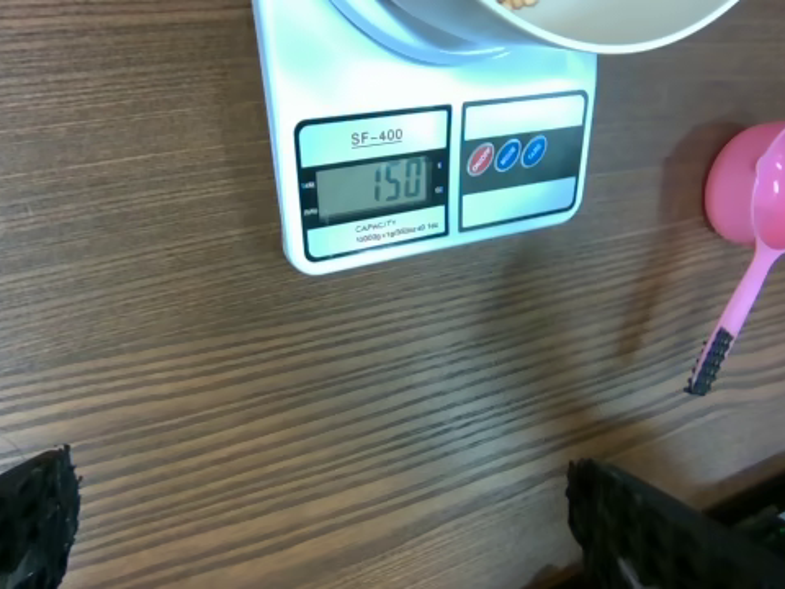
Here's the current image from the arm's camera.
1. How far forward along the approach axis does the display sit relative to the gripper's fingertips, in millimeters?
about 142 millimeters
2. How far forward along the approach axis does the scale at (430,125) sit relative to the gripper's fingertips, in millimeters?
about 151 millimeters
3. How far forward along the approach axis does the pink scoop sit relative to the gripper's fingertips, in millimeters?
about 237 millimeters
4. sideways move needed to align with the scale, in millimeters?
38 millimeters right
5. sideways offset the pink scoop vs gripper
Give it in millimeters.
261 millimeters right
6. Is it a move to the right to line the TCP up with the display? Answer yes or no.
yes
